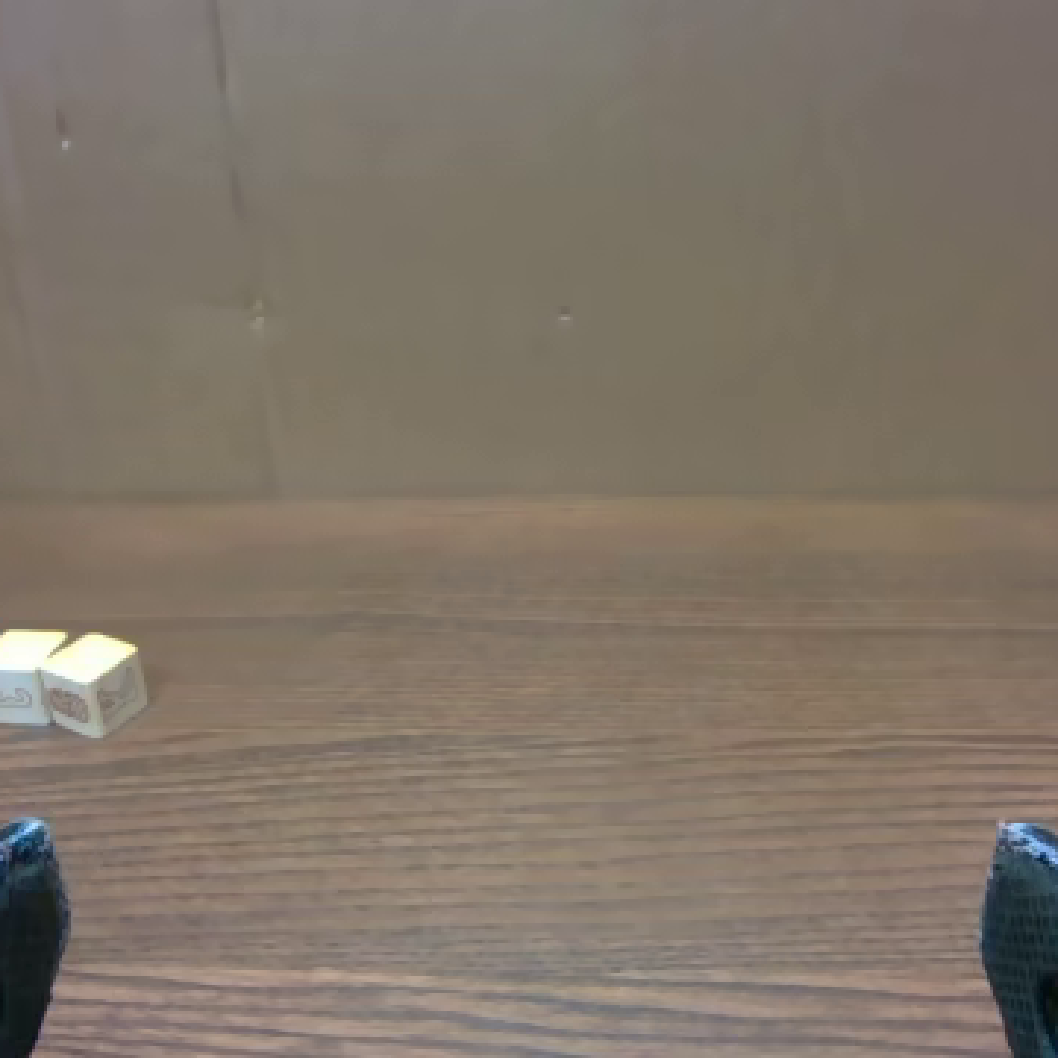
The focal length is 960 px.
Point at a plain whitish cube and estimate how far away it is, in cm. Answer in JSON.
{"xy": [92, 677], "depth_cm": 40.2}
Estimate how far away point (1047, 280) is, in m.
0.564
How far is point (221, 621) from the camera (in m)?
0.498
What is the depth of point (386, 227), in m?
0.564
